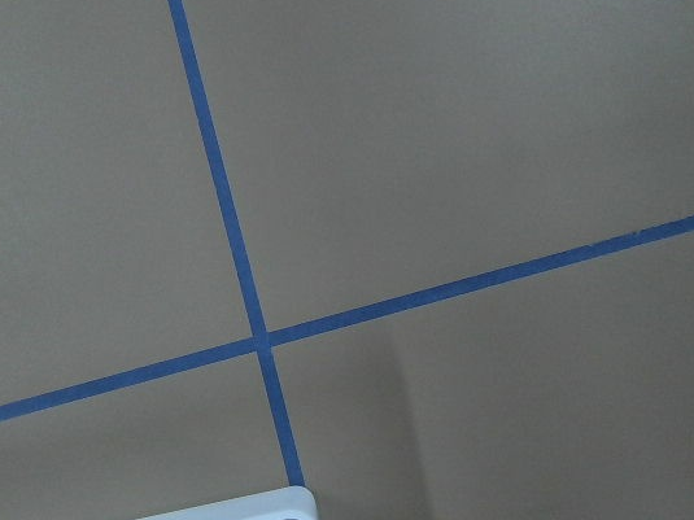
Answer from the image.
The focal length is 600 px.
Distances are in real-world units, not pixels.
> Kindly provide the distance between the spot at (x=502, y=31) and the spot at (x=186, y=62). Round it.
23cm
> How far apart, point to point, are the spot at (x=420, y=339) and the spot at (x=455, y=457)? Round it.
8cm
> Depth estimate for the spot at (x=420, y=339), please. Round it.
41cm
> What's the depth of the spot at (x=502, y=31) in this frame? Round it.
44cm
